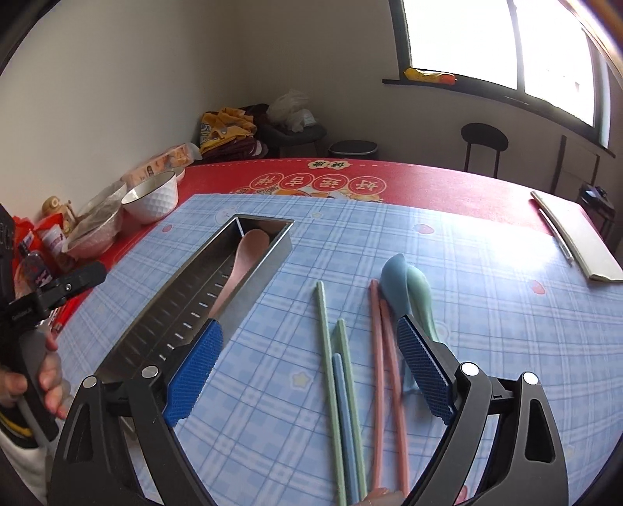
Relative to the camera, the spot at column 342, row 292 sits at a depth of 24.7 cm.
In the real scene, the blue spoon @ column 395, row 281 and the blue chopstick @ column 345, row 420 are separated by 13.2 cm, point to point.
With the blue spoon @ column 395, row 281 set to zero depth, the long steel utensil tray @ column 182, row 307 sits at 4.0 cm.
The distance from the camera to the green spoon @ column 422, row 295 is 20.1 cm.
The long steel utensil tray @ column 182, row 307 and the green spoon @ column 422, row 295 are 26.1 cm apart.
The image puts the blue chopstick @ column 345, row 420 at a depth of 14.6 cm.
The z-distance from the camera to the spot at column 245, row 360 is 20.2 cm.
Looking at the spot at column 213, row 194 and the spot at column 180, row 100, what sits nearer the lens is the spot at column 213, row 194.
